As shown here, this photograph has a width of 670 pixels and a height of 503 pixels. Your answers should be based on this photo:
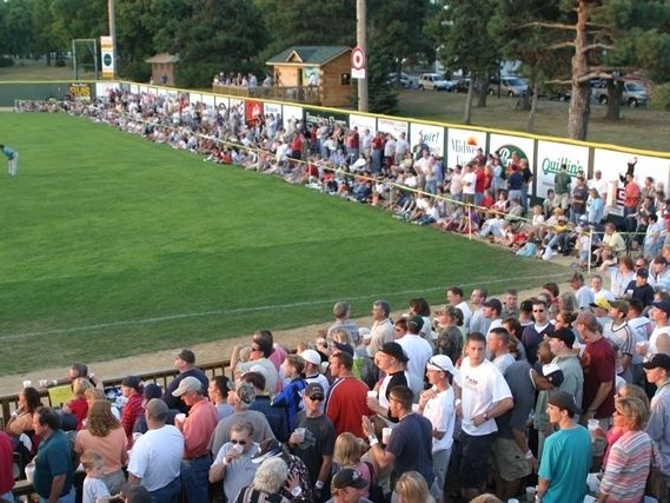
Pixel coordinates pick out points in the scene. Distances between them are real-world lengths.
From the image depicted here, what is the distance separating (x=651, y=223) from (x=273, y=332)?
8710 mm

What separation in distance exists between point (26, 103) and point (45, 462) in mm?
60292

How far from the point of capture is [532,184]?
78.4 feet

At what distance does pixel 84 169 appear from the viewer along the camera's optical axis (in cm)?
3408

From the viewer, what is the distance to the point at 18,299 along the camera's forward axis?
17004mm

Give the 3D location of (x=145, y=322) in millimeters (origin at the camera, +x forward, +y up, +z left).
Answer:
(15805, -1246, 3343)

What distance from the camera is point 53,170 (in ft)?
111

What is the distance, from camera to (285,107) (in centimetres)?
3665

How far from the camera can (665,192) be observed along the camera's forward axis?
65.6 feet

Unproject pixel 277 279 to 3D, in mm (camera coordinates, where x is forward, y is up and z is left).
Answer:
(18370, -579, 1182)

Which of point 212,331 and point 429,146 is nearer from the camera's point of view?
point 212,331

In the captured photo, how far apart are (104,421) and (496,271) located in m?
12.9

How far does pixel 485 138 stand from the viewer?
1000 inches

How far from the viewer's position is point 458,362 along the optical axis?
905 cm

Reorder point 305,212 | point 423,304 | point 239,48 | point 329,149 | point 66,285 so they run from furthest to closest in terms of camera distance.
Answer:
1. point 239,48
2. point 329,149
3. point 305,212
4. point 66,285
5. point 423,304

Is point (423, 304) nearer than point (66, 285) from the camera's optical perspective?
Yes

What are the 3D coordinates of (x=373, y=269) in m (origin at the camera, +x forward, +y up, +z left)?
(19.00, -0.37, -0.82)

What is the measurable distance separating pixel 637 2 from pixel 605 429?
25.4 m

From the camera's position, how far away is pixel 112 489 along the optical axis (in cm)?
700

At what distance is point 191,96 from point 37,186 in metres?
18.1

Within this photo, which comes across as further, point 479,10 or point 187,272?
point 479,10

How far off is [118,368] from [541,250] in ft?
34.7

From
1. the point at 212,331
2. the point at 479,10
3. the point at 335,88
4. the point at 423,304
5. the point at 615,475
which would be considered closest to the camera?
the point at 615,475
